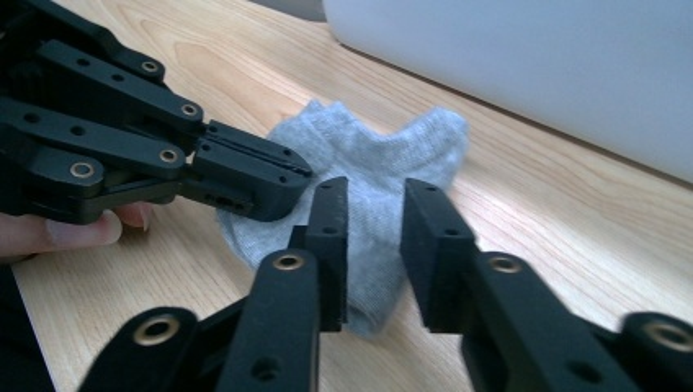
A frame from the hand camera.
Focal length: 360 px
[request] Distance, the spot at (319, 38) to the sock at (371, 172)?
[reply] 15.6 centimeters
[request] Is the spot at (670, 53) at less than 8 centimeters from the camera? (yes/no)
[reply] No
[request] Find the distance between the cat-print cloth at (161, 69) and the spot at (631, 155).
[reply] There isn't a cat-print cloth in this view.
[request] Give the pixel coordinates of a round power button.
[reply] I can't tell, because I don't see any round power button.
